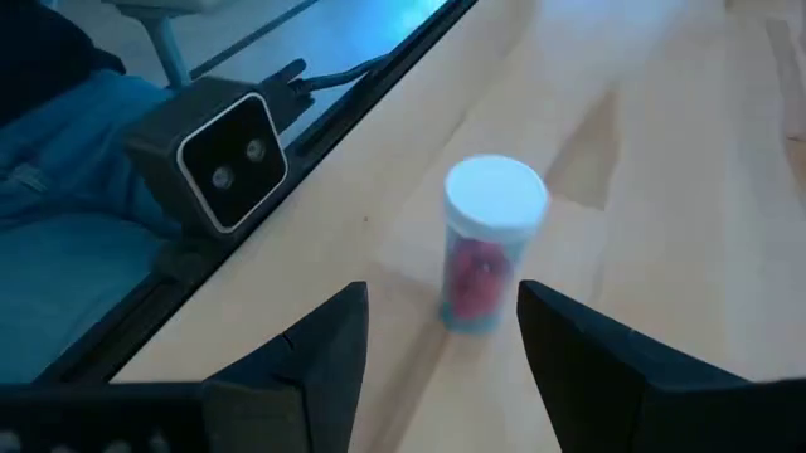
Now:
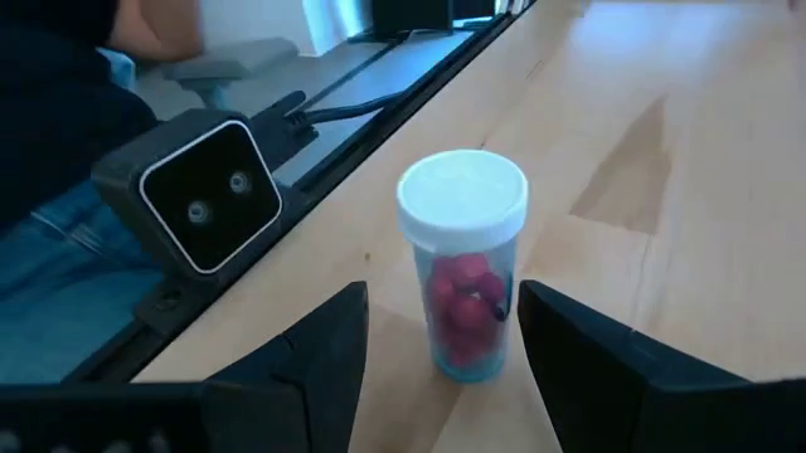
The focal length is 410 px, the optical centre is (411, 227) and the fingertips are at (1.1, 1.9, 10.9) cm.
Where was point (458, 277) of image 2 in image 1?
[477, 255]
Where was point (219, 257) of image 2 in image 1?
[237, 217]
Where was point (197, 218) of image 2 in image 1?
[219, 182]
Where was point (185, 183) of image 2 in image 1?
[212, 151]
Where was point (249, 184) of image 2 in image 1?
[262, 151]
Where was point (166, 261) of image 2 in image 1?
[190, 220]
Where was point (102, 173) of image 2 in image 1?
[139, 140]
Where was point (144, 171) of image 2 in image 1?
[181, 141]
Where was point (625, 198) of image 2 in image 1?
[580, 177]
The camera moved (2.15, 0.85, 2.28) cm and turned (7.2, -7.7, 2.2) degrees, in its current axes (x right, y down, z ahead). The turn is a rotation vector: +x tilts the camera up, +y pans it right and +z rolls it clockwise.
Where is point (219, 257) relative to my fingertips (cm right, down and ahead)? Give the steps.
Same point in image 1: (237, 217)
Lens distortion: small
Corrected for the turn = (237, 217) rotated by (-7.2, 7.7, -2.2) degrees = (299, 273)
Parallax in x = 299 - 219 = 80 px
Pixels from centre = 299 - 411 = -112 px
Depth = (focal length * move right - pixels from centre * move ahead) / parallax = (410 * 2.15 - (-112) * 2.28) / 80 = (881.5 - (-255.36)) / 80 = 1136.86 / 80 = 14.2 cm
Right of the camera = (x - centre x) * depth / focal length = (219 - 411) * 14.2 / 410 = -6.6 cm
Down from the camera = (y - centre y) * depth / focal length = (257 - 227) * 14.2 / 410 = 1.0 cm
Offset = (right, down, depth) - fingertips = (-6.6, 1.0, 14.2) - (1.1, 1.9, 10.9) = (-7.7, -0.9, 3.3) cm
Between the fingers? no
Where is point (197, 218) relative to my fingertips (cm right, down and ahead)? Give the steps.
Same point in image 1: (219, 182)
Lens distortion: small
Corrected for the turn = (219, 182) rotated by (-7.2, 7.7, -2.2) degrees = (283, 241)
Parallax in x = 283 - 197 = 86 px
Pixels from centre = 283 - 411 = -128 px
Depth = (focal length * move right - pixels from centre * move ahead) / parallax = (410 * 2.15 - (-128) * 2.28) / 86 = (881.5 - (-291.84)) / 86 = 1173.34 / 86 = 13.6 cm
Right of the camera = (x - centre x) * depth / focal length = (197 - 411) * 13.6 / 410 = -7.1 cm
Down from the camera = (y - centre y) * depth / focal length = (218 - 227) * 13.6 / 410 = -0.3 cm
Offset = (right, down, depth) - fingertips = (-7.1, -0.3, 13.6) - (1.1, 1.9, 10.9) = (-8.2, -2.2, 2.7) cm
Between the fingers? no
